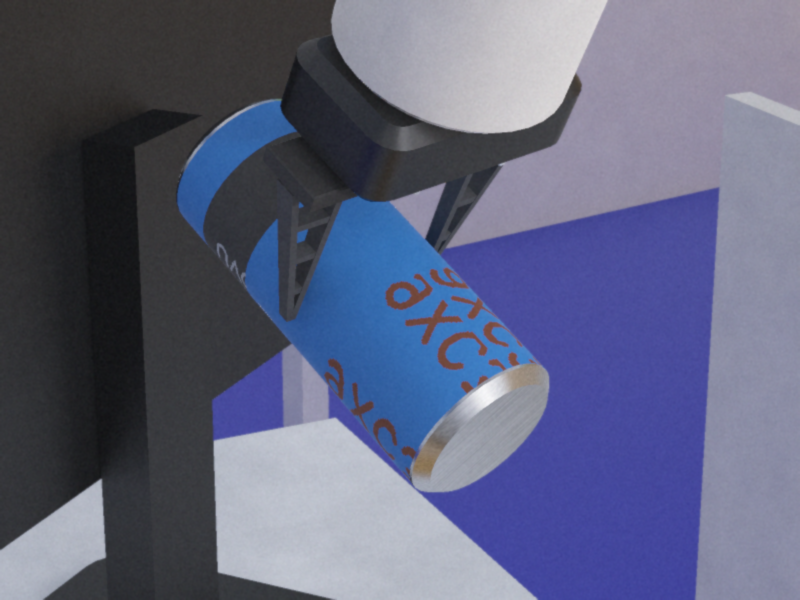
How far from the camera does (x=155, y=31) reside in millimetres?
880

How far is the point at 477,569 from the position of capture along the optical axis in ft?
3.546

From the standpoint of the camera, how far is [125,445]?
88.0 centimetres

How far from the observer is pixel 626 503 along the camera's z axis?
296.1 cm

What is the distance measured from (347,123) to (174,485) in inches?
14.96

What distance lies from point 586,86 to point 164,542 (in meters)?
3.302

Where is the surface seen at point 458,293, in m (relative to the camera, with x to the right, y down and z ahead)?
(0.018, -0.002, 0.616)

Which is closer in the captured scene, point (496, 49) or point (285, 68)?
point (496, 49)

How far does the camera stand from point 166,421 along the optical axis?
2.907ft

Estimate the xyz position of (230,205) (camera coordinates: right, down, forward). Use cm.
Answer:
(-5.3, -3.0, 63.8)

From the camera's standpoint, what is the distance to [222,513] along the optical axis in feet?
3.750

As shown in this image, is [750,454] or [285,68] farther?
[750,454]

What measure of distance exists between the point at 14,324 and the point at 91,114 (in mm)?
95

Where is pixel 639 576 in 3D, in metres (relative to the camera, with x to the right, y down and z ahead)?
(0.324, 0.374, 2.752)

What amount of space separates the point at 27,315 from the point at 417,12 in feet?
1.120

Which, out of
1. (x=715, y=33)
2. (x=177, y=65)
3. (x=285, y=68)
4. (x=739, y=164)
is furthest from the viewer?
(x=715, y=33)

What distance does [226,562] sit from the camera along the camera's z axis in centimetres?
108.8

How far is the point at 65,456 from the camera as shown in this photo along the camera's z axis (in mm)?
865

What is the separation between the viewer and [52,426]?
2.797ft

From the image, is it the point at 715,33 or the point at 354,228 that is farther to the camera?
the point at 715,33

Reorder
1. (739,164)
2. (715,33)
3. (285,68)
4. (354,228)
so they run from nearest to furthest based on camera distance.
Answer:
(354,228) < (285,68) < (739,164) < (715,33)

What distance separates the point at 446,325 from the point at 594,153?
3617mm

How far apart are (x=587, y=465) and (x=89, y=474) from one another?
88.37 inches
